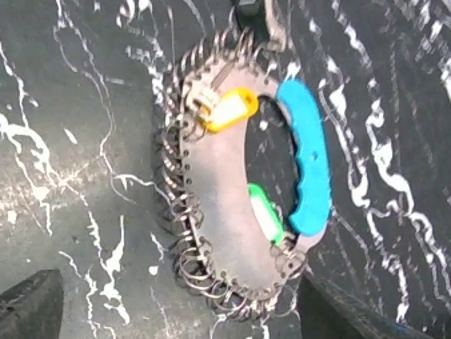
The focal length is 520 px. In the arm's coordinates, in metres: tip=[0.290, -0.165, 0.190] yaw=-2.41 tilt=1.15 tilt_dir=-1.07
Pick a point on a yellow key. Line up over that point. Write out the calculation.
Yellow key: at (239, 103)
Going straight down, the gripper lands at: (44, 309)
Offset right in the picture ≈ 0.120 m
Offset up in the picture ≈ 0.144 m
Picture right, in the arm's axes = (cos(yaw), sin(yaw)) = (cos(-2.41), sin(-2.41)) = (-0.744, -0.668)
Picture up, in the arm's axes = (-sin(yaw), cos(yaw)) = (0.668, -0.744)
Move = offset right * picture right + offset up * picture up = 0.120 * (-0.744, -0.668) + 0.144 * (0.668, -0.744) = (0.007, -0.187) m
Goal = tip + move = (0.290, -0.165) + (0.007, -0.187) = (0.297, -0.352) m
Distance to move = sqrt(0.007^2 + (-0.187)^2) = 0.187 m
Lined up to begin with (within 0.02 m)? 0.187 >= 0.02, so no
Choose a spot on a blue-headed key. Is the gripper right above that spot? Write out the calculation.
Blue-headed key: at (310, 216)
Going straight down, the gripper lands at: (44, 309)
Offset right in the picture ≈ 0.184 m
Offset up in the picture ≈ 0.072 m
Picture right, in the arm's axes = (cos(yaw), sin(yaw)) = (cos(-2.41), sin(-2.41)) = (-0.744, -0.668)
Picture up, in the arm's axes = (-sin(yaw), cos(yaw)) = (0.668, -0.744)
Move = offset right * picture right + offset up * picture up = 0.184 * (-0.744, -0.668) + 0.072 * (0.668, -0.744) = (-0.089, -0.176) m
Goal = tip + move = (0.290, -0.165) + (-0.089, -0.176) = (0.201, -0.341) m
Distance to move = sqrt((-0.089)^2 + (-0.176)^2) = 0.197 m
Lined up (within 0.02 m)? 0.197 >= 0.02, so no
